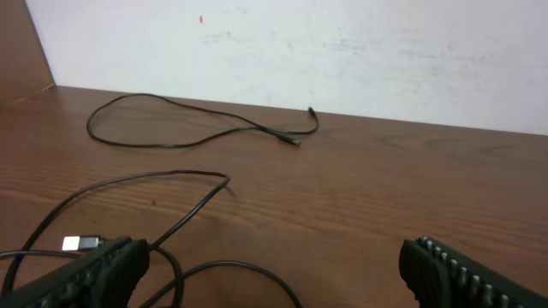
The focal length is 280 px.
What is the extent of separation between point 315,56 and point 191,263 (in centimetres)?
44.2

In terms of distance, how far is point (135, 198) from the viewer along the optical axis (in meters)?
0.346

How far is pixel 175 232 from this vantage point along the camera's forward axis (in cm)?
30.7

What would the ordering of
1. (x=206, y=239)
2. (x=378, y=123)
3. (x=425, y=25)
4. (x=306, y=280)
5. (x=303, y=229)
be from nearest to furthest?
(x=306, y=280) → (x=206, y=239) → (x=303, y=229) → (x=425, y=25) → (x=378, y=123)

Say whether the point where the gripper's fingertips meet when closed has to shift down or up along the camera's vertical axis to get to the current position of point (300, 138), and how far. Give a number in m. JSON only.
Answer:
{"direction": "up", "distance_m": 0.063}

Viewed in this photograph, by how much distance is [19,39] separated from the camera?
547 millimetres

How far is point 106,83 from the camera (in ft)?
2.063

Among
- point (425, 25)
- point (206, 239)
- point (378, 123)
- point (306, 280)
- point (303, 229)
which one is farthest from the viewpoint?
point (378, 123)

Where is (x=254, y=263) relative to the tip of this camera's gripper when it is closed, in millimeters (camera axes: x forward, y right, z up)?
(186, -21, -77)

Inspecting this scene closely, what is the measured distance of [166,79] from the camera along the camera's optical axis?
61.0 centimetres

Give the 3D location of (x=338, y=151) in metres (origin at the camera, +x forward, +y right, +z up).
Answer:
(0.478, 0.107, 0.004)

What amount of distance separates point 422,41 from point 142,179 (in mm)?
536

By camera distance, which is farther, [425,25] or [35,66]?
[35,66]

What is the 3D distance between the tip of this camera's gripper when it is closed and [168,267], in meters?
0.216

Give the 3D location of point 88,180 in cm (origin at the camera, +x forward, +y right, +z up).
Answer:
(36.8, -25.0, -3.4)

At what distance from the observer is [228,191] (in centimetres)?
37.1

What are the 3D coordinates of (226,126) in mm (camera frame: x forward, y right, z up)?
(529, -95, 53)

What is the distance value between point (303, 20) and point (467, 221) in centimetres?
42.6

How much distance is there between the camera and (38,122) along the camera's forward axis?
490 millimetres

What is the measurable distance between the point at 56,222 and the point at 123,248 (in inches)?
11.61

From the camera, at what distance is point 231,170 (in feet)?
1.348

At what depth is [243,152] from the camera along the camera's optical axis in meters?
0.454

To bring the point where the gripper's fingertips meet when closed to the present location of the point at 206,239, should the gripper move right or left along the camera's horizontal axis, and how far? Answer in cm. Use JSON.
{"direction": "left", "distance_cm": 7.5}

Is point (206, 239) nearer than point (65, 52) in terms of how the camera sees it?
Yes

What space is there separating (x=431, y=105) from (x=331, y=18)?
0.275 m

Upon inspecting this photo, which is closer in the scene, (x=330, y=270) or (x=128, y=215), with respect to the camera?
(x=330, y=270)

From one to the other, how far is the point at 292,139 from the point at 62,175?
34.6cm
